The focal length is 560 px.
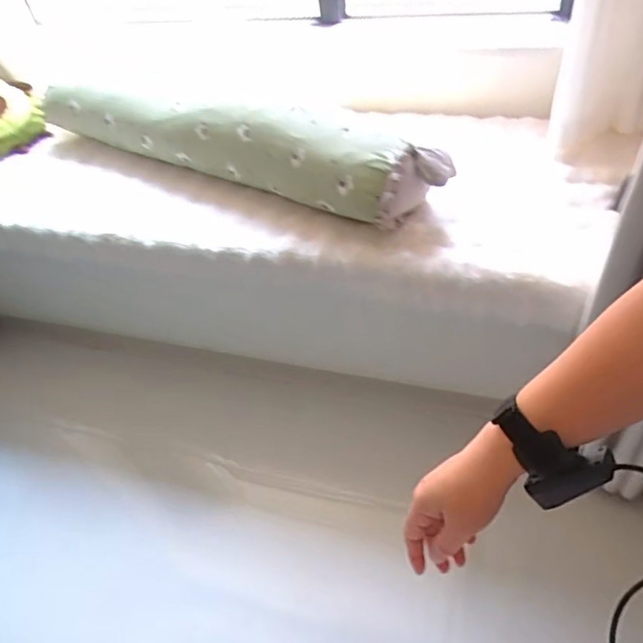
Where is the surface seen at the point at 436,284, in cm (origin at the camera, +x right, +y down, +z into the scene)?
(21.9, -6.9, 106.0)

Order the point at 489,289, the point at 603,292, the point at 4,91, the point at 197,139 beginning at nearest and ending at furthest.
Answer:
the point at 603,292
the point at 489,289
the point at 197,139
the point at 4,91

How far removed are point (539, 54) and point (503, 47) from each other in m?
0.100

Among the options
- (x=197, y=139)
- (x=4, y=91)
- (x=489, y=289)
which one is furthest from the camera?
(x=4, y=91)

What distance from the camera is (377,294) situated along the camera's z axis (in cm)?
107.5

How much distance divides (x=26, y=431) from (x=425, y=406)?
1.196 m

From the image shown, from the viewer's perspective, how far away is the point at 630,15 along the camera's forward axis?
3.592 ft

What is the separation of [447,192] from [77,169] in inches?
35.97

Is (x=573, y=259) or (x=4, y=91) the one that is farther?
(x=4, y=91)

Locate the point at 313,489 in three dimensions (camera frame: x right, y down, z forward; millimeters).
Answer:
(-26, 516, 1745)

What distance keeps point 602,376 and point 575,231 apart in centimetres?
78.4

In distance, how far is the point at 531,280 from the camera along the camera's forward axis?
1.026m

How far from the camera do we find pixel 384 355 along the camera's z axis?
1.214 metres

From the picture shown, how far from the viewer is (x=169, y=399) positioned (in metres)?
1.632

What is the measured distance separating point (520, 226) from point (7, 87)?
1.320 metres

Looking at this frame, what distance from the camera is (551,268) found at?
1040 millimetres

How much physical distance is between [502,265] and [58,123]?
118.1 centimetres

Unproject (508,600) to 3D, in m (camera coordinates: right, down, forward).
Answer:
(0.572, 0.853, 1.740)

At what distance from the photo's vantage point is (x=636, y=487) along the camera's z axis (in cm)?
116.8

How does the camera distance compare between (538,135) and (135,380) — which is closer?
(538,135)

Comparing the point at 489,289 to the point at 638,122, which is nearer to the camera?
the point at 489,289

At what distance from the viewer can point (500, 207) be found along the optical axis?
3.723ft

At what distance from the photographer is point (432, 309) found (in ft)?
3.495
